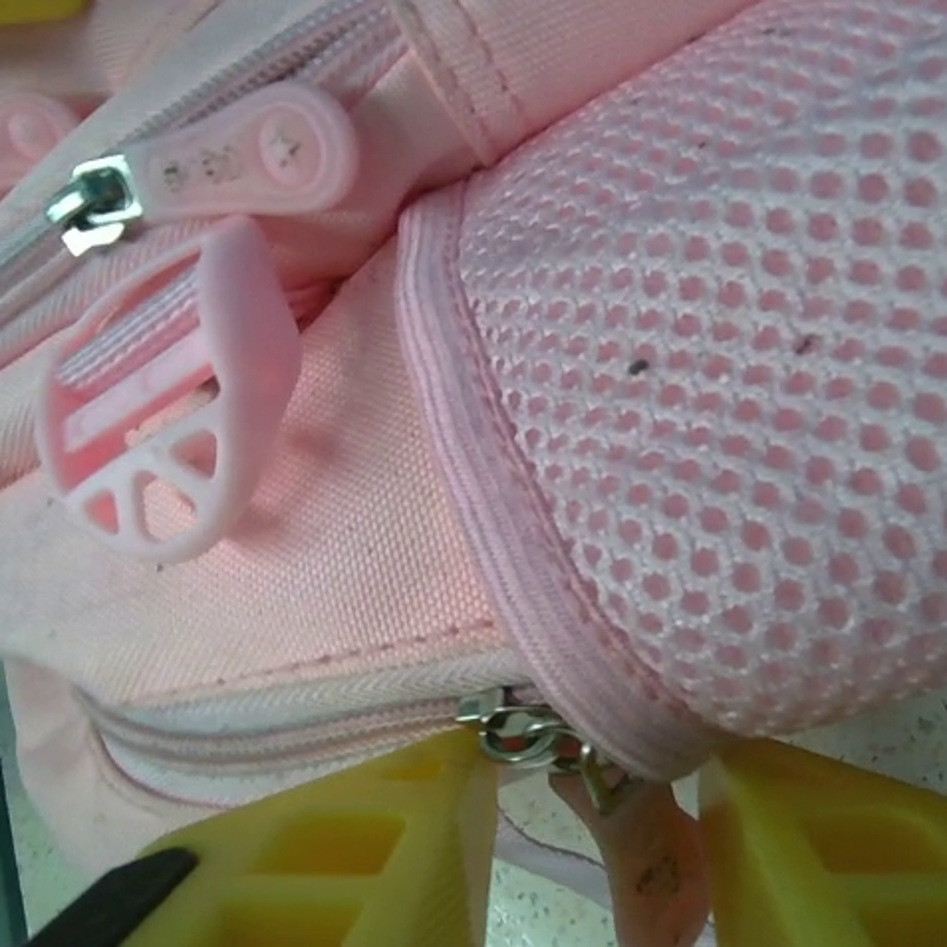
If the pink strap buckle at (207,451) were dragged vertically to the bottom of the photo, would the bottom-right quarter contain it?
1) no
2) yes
1) no
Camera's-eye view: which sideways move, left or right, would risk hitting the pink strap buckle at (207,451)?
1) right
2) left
2) left
